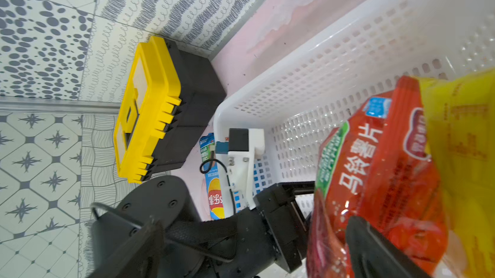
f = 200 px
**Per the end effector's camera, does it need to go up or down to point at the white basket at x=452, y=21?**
up

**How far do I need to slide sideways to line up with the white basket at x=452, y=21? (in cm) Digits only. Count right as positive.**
16.4

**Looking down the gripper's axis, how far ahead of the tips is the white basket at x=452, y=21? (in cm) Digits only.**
11.9

